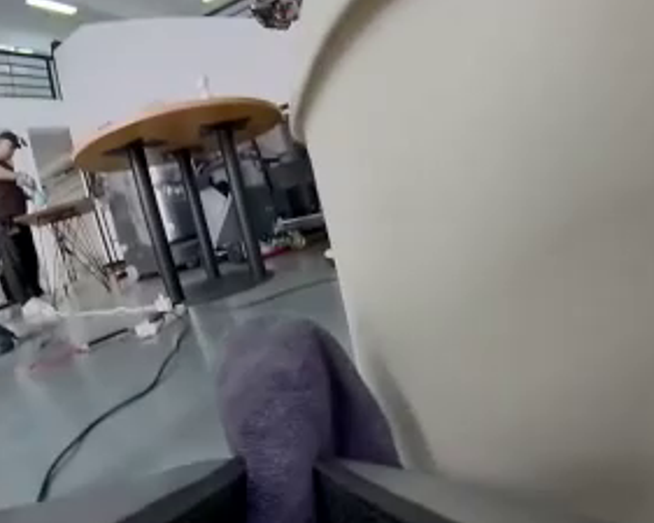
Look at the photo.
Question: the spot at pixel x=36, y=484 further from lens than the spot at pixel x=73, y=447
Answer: No

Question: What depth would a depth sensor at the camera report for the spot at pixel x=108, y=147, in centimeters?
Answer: 121 cm

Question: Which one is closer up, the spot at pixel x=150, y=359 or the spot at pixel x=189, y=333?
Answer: The spot at pixel x=150, y=359

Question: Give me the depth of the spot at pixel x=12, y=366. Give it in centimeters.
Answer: 101 cm

